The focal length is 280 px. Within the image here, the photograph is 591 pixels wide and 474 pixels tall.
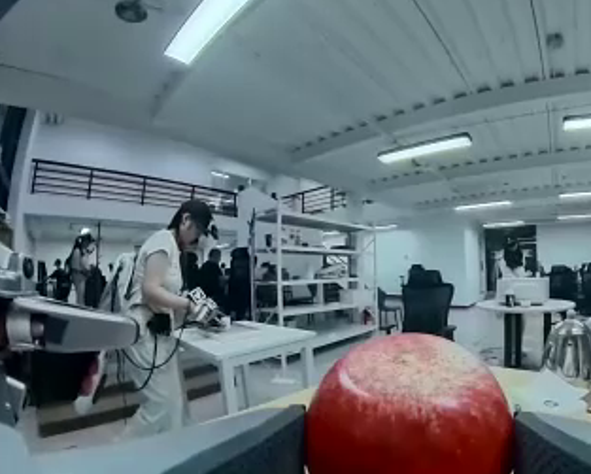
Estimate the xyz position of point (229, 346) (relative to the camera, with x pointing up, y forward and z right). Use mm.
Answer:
(-509, 1383, -337)

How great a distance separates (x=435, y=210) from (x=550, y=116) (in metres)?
3.094

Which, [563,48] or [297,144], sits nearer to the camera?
[563,48]

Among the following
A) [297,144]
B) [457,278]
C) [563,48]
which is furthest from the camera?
[457,278]

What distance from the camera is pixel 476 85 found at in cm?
221.9

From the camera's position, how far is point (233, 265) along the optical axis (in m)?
4.319

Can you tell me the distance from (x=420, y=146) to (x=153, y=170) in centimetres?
729.9

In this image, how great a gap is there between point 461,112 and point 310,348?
2.546 meters

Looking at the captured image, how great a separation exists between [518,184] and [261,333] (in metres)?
5.045

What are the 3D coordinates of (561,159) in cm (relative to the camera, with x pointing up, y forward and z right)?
(131.1, 288.9, 364.5)

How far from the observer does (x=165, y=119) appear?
3.305 metres

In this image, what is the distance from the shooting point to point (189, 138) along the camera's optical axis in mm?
3552

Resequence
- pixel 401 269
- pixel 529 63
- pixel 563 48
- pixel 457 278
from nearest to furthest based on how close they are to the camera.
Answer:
pixel 563 48 < pixel 529 63 < pixel 457 278 < pixel 401 269

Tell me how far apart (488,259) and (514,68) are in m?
4.172

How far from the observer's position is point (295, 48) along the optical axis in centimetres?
224.2

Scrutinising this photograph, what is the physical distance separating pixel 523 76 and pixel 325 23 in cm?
176.8

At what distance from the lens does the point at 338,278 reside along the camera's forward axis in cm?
409.3

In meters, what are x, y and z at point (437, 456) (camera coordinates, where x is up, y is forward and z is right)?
(-0.054, 0.052, 0.031)

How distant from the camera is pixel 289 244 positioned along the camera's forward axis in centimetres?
369.4

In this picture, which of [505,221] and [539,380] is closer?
[539,380]

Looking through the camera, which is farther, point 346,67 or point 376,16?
point 346,67

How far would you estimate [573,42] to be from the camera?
4.307 feet

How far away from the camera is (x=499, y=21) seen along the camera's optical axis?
1.469 metres
